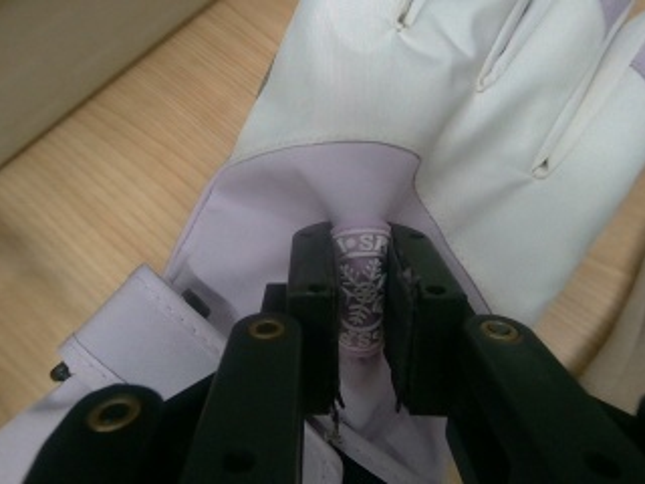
* **measured depth of pixel x=220, y=148:** 22.5 cm
* **pixel x=170, y=448 z distance from camera:** 5.8 cm
* **larger camera distance pixel x=317, y=315 or pixel x=79, y=134:** pixel x=79, y=134
* **pixel x=359, y=182 vs pixel x=69, y=323 nearer:** pixel x=359, y=182
